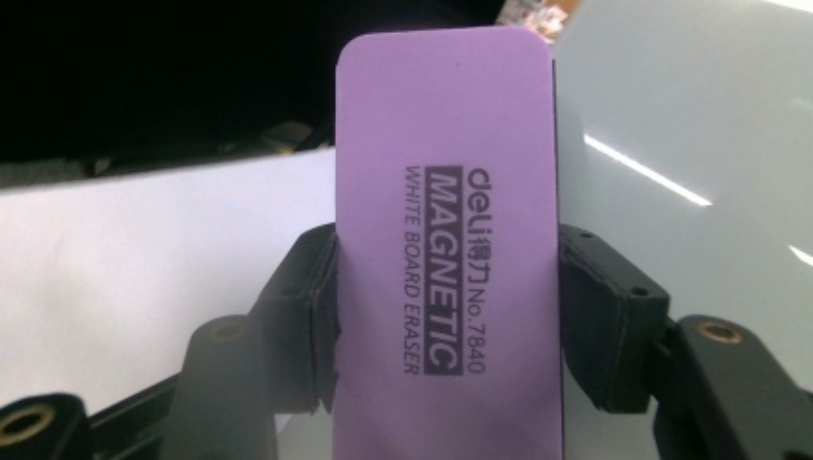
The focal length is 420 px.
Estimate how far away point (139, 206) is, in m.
0.343
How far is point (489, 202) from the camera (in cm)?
8.6
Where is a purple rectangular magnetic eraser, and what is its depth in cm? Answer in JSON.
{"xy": [449, 391], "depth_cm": 8.7}
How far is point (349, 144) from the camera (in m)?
0.091
